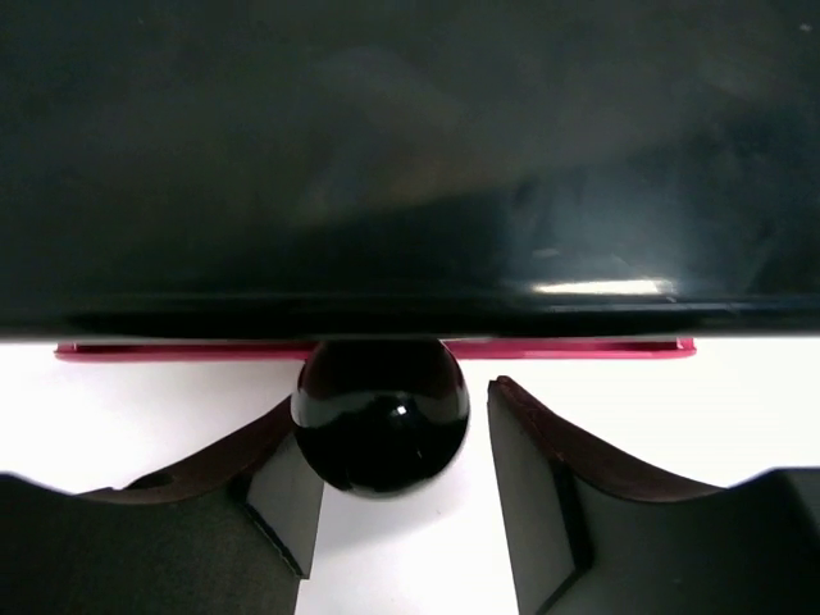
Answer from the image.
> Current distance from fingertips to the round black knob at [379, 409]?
7.1 cm.
